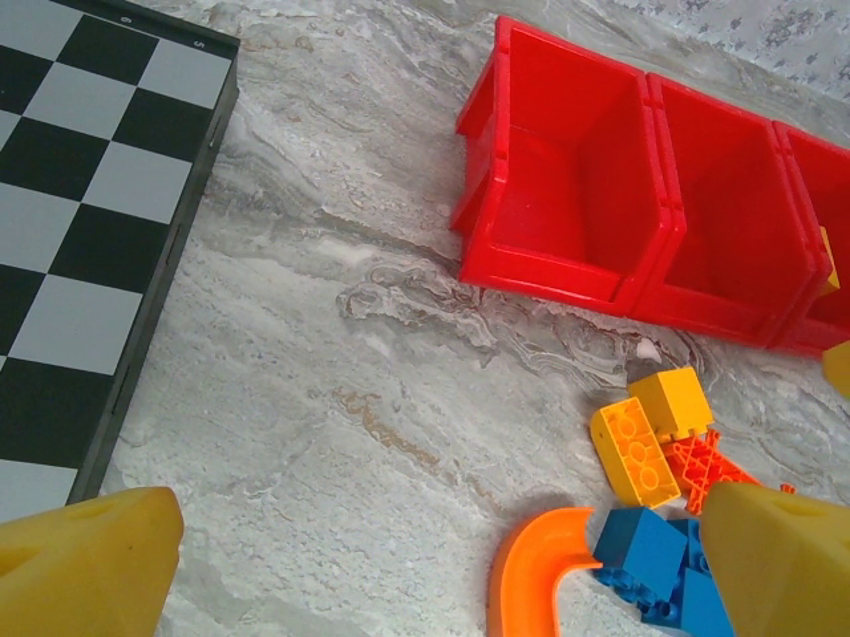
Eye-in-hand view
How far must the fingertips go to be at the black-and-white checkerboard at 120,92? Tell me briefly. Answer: 29.4cm.
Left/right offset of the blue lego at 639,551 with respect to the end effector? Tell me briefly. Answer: Maybe 11.0cm to the right.
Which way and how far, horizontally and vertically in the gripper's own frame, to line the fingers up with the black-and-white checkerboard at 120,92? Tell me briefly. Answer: Shift 17.1cm to the left and 6.3cm up.
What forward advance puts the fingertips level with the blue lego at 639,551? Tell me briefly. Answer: I'd say 13.1cm.
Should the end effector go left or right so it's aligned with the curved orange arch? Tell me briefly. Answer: That's right.
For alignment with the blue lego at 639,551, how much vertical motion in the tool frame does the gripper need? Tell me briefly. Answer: Target offset 16.3cm down.
